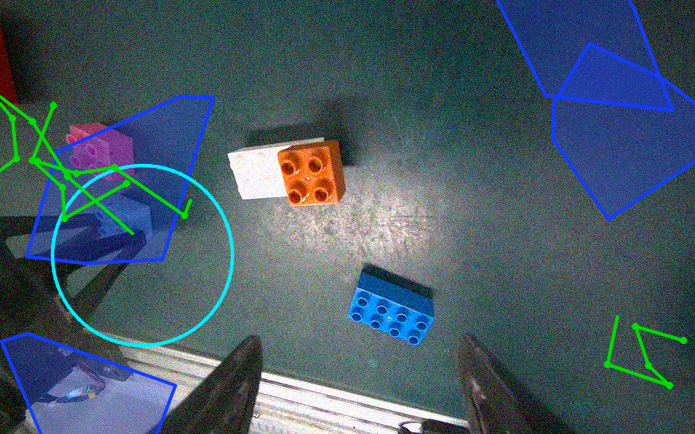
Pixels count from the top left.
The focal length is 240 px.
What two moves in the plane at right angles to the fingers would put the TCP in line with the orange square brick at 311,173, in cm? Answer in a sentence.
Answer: In its own frame, the gripper should go toward the orange square brick at 311,173 by 2.3 cm left and 4.6 cm up.
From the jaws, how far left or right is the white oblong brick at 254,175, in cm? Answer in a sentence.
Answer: Relative to the jaws, the side-to-side position of the white oblong brick at 254,175 is 6.9 cm left.
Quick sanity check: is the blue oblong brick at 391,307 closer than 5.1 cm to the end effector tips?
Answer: Nope
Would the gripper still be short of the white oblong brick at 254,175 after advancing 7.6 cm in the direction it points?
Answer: Yep
